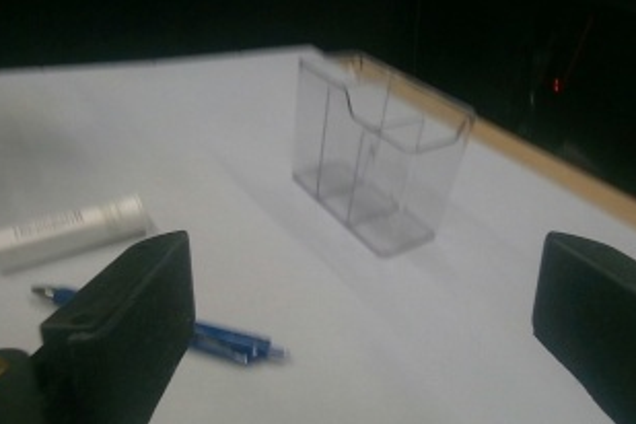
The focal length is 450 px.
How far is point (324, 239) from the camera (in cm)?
32.8
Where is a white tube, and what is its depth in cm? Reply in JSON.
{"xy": [62, 233], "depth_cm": 27.3}
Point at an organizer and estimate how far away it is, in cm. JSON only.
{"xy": [404, 165], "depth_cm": 26.7}
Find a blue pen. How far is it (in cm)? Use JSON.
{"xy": [229, 344], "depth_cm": 23.4}
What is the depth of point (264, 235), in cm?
32.4
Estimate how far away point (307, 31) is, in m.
1.264
